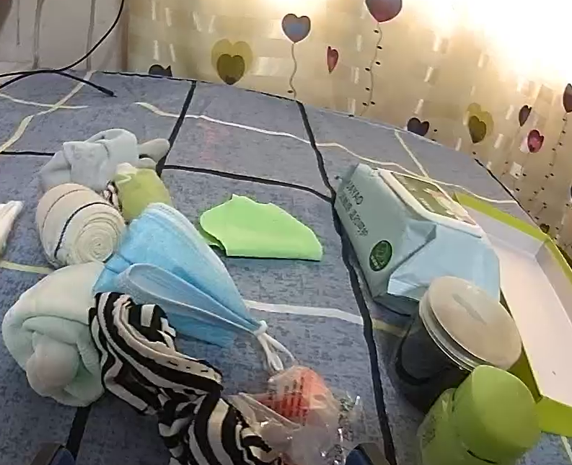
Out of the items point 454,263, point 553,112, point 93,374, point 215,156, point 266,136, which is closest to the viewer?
point 93,374

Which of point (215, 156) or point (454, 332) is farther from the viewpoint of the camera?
point (215, 156)

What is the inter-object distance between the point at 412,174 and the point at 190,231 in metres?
0.426

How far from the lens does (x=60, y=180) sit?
12.09 inches

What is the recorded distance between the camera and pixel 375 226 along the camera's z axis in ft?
1.115

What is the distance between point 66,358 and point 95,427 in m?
0.037

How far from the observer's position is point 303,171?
0.468 metres

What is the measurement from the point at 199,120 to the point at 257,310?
31.2cm

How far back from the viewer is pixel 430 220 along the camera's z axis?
298mm

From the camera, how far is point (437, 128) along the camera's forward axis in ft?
2.619

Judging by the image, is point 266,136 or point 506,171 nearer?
point 266,136

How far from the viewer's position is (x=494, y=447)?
0.578ft

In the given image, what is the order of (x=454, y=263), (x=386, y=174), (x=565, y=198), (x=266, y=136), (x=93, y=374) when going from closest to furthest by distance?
(x=93, y=374) → (x=454, y=263) → (x=386, y=174) → (x=266, y=136) → (x=565, y=198)

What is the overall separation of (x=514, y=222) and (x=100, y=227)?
1.495 ft

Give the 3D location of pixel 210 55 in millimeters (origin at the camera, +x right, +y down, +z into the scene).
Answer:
(-105, -287, 662)

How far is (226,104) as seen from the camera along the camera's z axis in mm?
585

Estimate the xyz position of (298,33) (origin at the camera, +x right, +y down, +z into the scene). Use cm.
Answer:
(3.0, -30.7, 63.4)

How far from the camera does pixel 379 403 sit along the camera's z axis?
0.244 metres

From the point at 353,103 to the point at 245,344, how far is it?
63.8 cm

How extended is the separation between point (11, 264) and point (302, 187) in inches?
10.42

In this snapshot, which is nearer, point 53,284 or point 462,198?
point 53,284

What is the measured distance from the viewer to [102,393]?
194 mm

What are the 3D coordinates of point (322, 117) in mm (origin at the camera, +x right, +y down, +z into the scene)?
(58, -173, 646)
